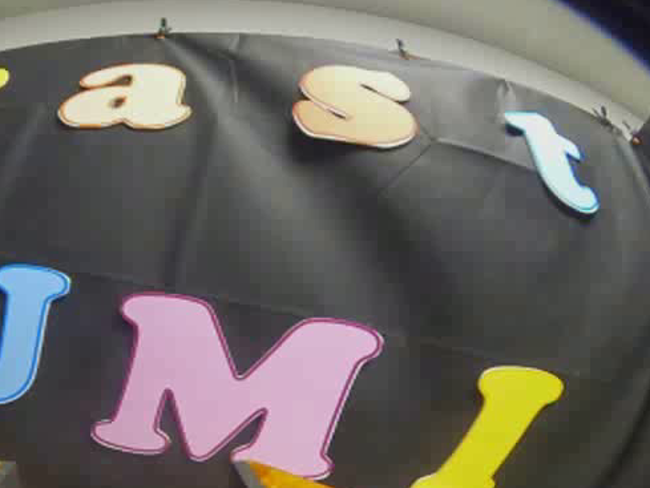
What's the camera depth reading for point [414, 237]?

about 742 millimetres

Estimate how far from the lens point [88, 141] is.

about 714 millimetres

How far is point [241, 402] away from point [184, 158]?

about 463 millimetres

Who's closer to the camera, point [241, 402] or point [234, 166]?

point [241, 402]

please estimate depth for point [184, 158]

about 723 millimetres

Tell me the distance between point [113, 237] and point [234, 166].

about 245 millimetres

